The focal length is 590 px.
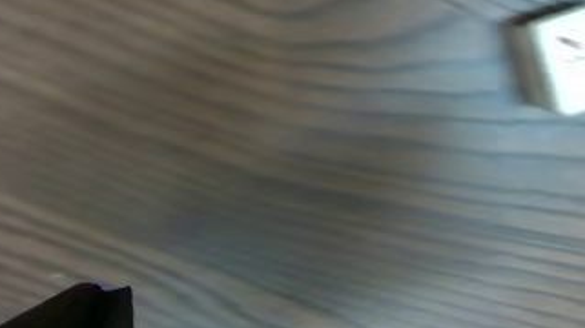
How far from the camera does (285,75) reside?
0.22 m

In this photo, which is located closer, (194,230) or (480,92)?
(480,92)

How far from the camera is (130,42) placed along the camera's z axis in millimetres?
222

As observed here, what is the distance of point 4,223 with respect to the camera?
240mm

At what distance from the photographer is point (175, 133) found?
0.740 feet

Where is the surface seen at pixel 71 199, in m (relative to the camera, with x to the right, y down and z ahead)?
(-0.080, 0.012, 0.235)

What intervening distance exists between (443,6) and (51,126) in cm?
14.9

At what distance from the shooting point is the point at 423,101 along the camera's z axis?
0.21 metres

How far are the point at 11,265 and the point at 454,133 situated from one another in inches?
6.78

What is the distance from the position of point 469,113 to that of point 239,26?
3.51 inches

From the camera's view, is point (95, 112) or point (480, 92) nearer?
point (480, 92)

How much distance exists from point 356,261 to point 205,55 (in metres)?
0.09

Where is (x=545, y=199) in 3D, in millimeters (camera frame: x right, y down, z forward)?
(94, 14, 212)

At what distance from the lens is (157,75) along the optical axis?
22.2cm

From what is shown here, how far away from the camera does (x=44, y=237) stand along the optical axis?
239mm

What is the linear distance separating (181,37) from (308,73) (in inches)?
1.88

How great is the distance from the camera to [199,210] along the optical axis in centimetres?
22.9

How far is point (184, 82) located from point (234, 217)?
0.05 meters

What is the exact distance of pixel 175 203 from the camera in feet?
0.76

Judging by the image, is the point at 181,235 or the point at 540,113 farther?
the point at 181,235

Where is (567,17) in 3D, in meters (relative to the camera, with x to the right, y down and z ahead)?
(0.085, -0.045, 0.171)
